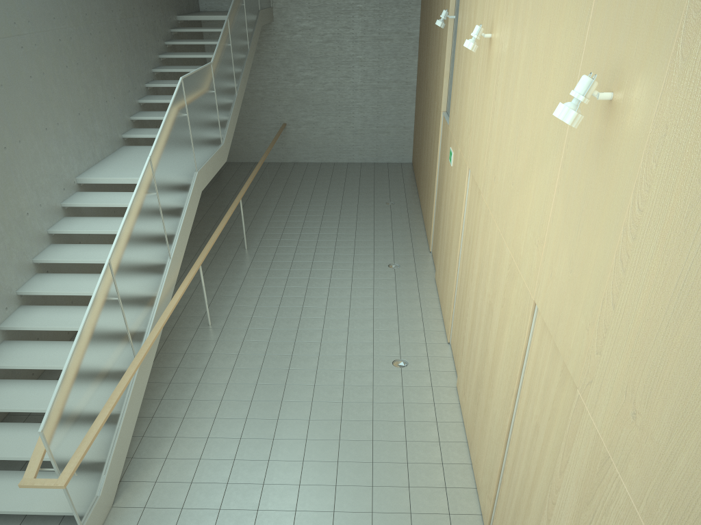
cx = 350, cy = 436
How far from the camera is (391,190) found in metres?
12.3

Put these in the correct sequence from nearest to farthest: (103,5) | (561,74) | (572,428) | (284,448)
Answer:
(572,428)
(561,74)
(284,448)
(103,5)

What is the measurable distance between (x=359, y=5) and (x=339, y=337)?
30.6ft

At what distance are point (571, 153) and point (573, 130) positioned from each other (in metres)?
0.10

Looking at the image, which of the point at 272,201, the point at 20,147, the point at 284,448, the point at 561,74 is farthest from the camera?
the point at 272,201

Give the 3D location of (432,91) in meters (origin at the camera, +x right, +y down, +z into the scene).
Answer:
(1.34, -5.60, 9.44)

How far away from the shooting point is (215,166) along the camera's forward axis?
8085 millimetres

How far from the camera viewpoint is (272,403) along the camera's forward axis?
242 inches

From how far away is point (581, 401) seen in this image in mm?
2628

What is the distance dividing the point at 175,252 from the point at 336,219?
16.6 feet

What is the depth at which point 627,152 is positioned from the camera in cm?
220

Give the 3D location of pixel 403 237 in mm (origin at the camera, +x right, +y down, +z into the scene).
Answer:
(918, -3446, 10067)

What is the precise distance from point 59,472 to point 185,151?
4.50 m

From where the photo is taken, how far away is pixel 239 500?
5.02 m

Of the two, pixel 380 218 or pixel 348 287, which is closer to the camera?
pixel 348 287

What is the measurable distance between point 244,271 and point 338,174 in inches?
226

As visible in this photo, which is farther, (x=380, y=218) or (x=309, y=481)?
(x=380, y=218)

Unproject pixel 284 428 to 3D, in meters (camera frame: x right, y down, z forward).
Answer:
(-0.66, -0.07, 5.81)

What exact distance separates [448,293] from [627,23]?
4.99 metres

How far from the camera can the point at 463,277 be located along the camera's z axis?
624 cm

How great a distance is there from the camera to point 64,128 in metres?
7.05

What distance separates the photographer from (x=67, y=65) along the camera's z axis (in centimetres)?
709

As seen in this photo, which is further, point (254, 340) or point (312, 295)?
point (312, 295)
